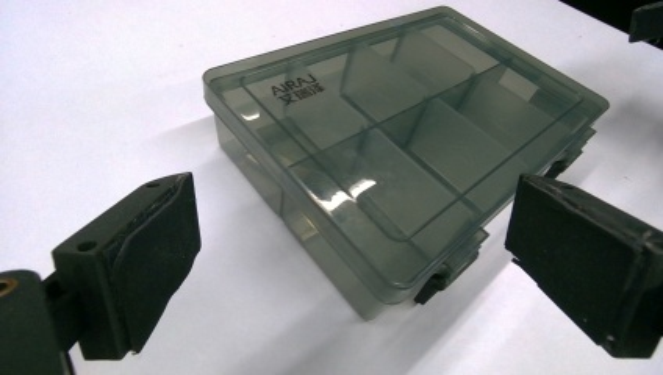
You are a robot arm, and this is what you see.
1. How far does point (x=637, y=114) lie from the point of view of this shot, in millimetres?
299 mm
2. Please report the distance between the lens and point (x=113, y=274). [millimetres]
61 mm
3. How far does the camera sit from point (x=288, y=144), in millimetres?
146 mm
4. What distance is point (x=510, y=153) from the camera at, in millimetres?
160 mm
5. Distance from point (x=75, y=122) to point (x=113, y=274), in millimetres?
173 mm
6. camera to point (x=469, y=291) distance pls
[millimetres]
165 mm
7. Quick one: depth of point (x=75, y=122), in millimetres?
189 mm
